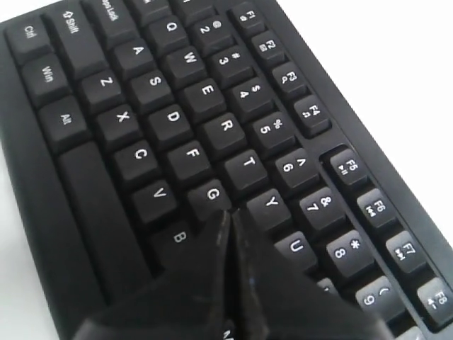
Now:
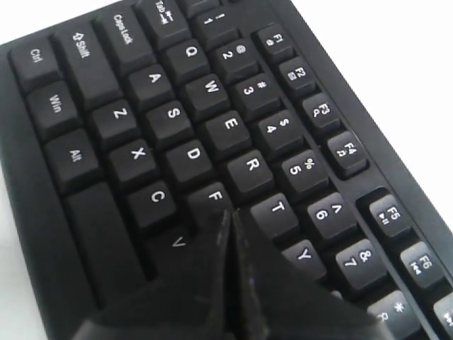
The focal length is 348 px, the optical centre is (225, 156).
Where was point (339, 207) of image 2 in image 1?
[304, 160]
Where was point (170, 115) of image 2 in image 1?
[152, 83]
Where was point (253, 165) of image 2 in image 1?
[227, 125]
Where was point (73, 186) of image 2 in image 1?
[65, 146]
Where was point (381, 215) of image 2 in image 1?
[341, 167]
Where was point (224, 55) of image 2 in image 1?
[202, 30]
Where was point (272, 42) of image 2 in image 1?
[245, 18]
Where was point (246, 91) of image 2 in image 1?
[222, 61]
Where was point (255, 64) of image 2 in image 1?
[230, 37]
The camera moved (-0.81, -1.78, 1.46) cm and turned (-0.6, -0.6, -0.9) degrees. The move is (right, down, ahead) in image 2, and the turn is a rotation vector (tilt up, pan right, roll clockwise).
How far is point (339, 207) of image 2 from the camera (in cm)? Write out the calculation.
Match in image 1: (304, 160)
Lens distortion: small
With the camera's turn undone = (304, 160) rotated by (0.6, 0.6, 0.9) degrees = (308, 158)
Disparity in y = 158 - 207 = -49 px
Pixels from centre = 158 - 156 = 2 px
Depth = (focal length * move down - pixels from centre * move ahead) / disparity = (348 * (-1.78) - 2 * 1.46) / (-49) = (-619.44 - 2.92) / (-49) = -622.36 / (-49) = 12.7 cm
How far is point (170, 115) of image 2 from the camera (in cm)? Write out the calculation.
Match in image 1: (152, 83)
Lens distortion: small
With the camera's turn undone = (152, 83) rotated by (0.6, 0.6, 0.9) degrees = (157, 78)
Disparity in y = 78 - 115 = -37 px
Pixels from centre = 78 - 156 = -78 px
Depth = (focal length * move down - pixels from centre * move ahead) / disparity = (348 * (-1.78) - (-78) * 1.46) / (-37) = (-619.44 - (-113.88)) / (-37) = -505.56 / (-37) = 13.7 cm
